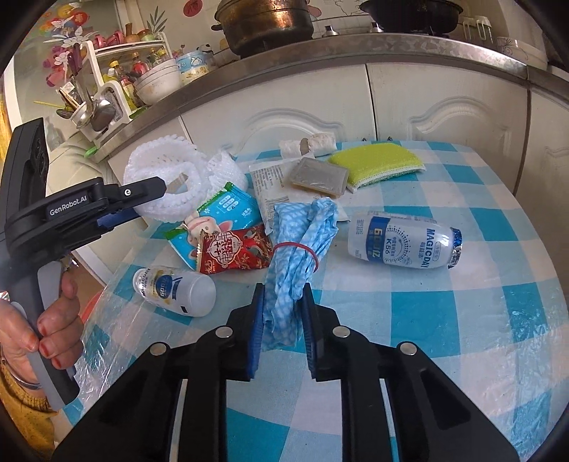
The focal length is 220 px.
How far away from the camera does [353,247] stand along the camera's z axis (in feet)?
0.555

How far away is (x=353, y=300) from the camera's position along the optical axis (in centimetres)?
16.2

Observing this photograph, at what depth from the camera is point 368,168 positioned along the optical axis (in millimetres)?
262

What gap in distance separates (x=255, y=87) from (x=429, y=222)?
0.388m

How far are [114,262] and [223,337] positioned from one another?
882mm

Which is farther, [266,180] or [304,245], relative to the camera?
[266,180]

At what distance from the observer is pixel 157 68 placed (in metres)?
0.346

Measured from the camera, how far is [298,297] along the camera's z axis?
0.369 ft

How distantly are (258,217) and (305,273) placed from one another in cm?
14.7

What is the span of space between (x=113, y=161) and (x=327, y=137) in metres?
0.696

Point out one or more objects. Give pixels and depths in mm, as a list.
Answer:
- rolled white rag (309,144): 345 mm
- printed white packet (266,181): 270 mm
- red snack wrapper (234,252): 208 mm
- yellow-green sponge (377,163): 265 mm
- blue-green wrapper (221,213): 259 mm
- grey sachet (316,176): 249 mm

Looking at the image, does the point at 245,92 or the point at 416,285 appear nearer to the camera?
the point at 416,285

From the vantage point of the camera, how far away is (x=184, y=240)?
239 mm

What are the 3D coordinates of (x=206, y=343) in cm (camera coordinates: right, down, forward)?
(-2.8, 3.8, 6.7)

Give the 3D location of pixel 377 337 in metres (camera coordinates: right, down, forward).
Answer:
(0.065, 0.073, 0.135)

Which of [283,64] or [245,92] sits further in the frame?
[245,92]

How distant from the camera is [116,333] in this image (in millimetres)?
182

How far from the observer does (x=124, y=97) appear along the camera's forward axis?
38.3 cm
